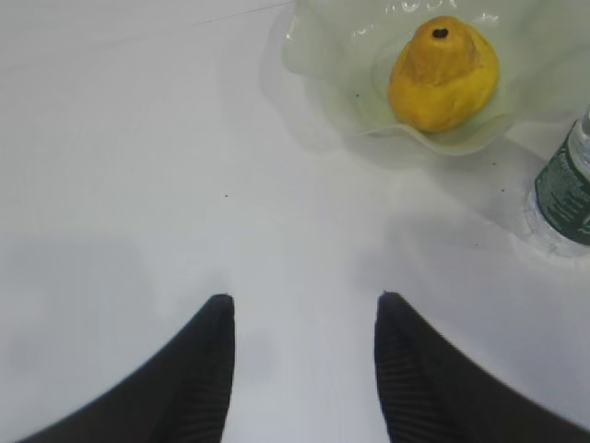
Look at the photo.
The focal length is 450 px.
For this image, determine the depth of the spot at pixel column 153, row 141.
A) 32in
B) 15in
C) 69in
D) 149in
B)

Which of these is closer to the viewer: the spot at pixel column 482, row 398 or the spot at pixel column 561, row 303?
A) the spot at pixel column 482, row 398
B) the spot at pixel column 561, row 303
A)

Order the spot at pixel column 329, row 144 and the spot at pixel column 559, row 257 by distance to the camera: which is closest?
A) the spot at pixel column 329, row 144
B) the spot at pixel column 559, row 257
B)

